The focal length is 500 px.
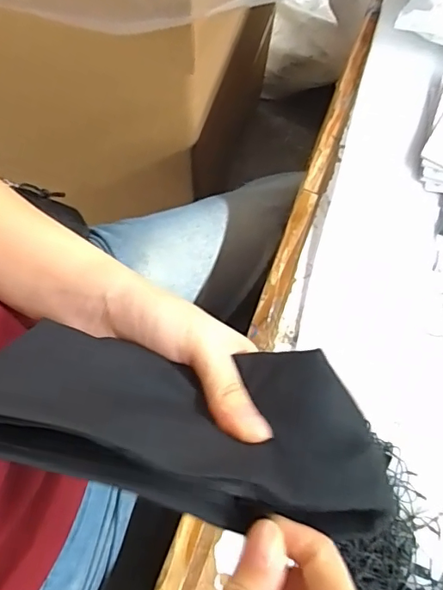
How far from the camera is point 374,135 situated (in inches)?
17.69

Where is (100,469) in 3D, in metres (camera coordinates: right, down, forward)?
(-0.046, 0.066, 0.186)

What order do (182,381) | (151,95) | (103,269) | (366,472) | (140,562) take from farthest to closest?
(151,95) → (140,562) → (103,269) → (182,381) → (366,472)

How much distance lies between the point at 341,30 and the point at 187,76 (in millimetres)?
680

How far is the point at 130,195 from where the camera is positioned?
721 millimetres

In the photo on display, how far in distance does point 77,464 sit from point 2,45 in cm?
52.5

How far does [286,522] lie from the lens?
0.179m

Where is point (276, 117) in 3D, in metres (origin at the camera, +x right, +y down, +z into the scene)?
(0.143, -0.470, 1.362)

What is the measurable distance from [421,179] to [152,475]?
1.156ft

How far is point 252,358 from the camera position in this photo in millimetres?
257

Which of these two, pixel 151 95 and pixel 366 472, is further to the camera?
pixel 151 95

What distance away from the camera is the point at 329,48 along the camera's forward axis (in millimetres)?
1143

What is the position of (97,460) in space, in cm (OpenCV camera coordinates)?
(-4.7, 6.3, 18.7)

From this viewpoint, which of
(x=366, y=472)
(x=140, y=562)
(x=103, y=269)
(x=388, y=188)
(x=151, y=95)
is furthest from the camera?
(x=151, y=95)

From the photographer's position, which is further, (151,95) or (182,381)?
(151,95)

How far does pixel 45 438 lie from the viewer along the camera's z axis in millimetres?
195

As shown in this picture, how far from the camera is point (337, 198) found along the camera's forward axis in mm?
434

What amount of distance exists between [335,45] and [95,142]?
2.353 feet

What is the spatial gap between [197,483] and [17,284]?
0.542ft

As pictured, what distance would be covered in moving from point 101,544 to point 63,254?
23.5 cm

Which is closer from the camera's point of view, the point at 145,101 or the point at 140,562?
the point at 140,562

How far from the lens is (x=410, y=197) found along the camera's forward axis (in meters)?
0.431

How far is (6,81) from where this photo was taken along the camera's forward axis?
586mm
